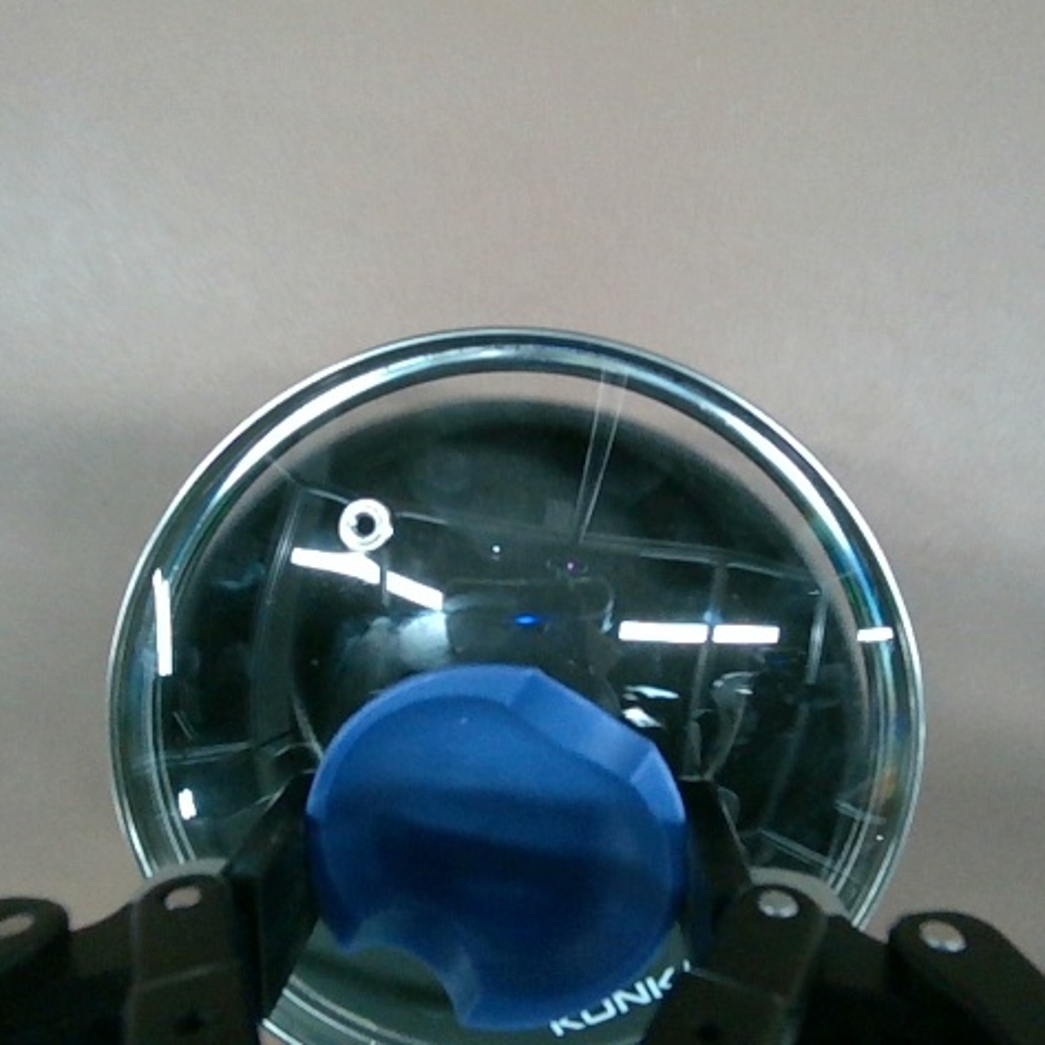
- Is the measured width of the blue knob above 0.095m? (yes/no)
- no
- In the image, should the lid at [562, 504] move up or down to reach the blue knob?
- down
